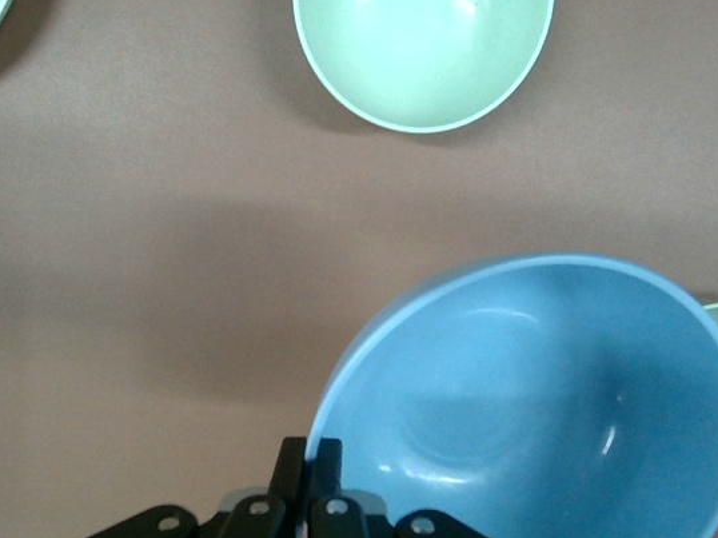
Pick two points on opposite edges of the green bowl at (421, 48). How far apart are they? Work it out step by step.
Physical size ~ 12.3 cm
Edges: (303, 49), (539, 49)
Size in the image = 539 - 303 = 236 px
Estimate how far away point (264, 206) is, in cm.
34.1
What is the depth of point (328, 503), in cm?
12.0
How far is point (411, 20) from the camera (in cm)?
30.9
